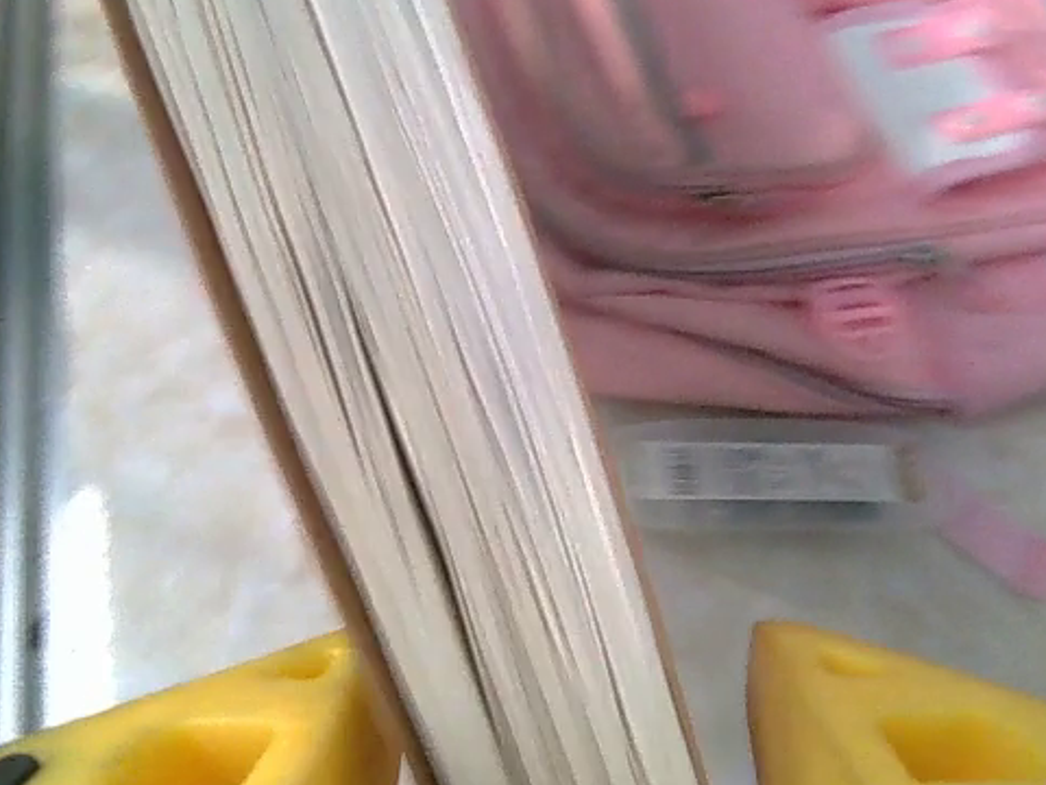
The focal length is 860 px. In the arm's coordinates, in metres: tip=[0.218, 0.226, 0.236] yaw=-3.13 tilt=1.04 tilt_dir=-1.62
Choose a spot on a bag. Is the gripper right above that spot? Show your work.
Bag: pixel (870, 142)
Going straight down, the gripper lands at: (579, 666)
Error right in the picture ≈ 0.150 m
Error up in the picture ≈ 0.264 m
Picture right, in the arm's axes = (cos(yaw), sin(yaw)) = (cos(-3.13), sin(-3.13)) = (-1.000, -0.012)
Picture up, in the arm's axes = (-sin(yaw), cos(yaw)) = (0.012, -1.000)
Move = error right × picture right + error up × picture up = 0.150 × (-1.000, -0.012) + 0.264 × (0.012, -1.000) = (-0.147, -0.266) m
Target = tip + move = (0.218, 0.226) + (-0.147, -0.266) = (0.071, -0.040) m
Distance to move = √((-0.147)² + (-0.266)²) = 0.304 m
Lined up (within 0.02 m)? 0.304 ≥ 0.02, so no
